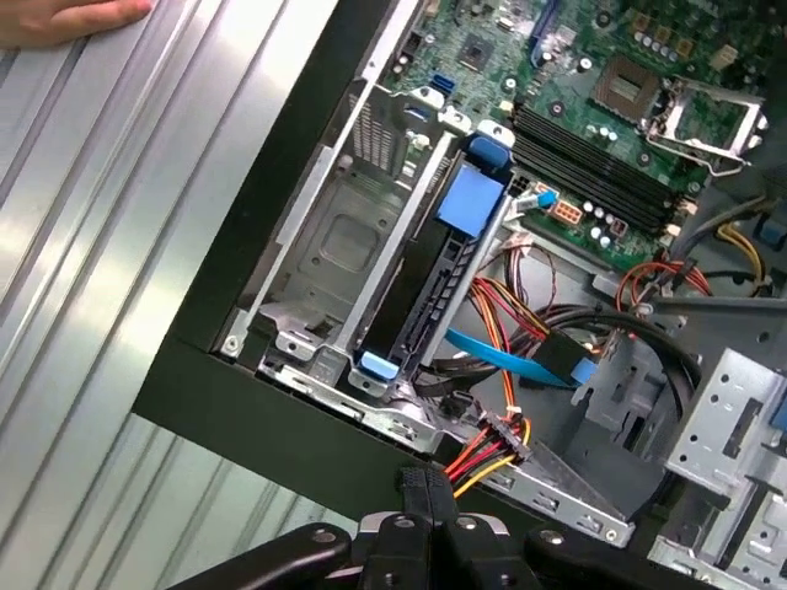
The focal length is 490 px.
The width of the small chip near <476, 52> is twenty-one millimetres.
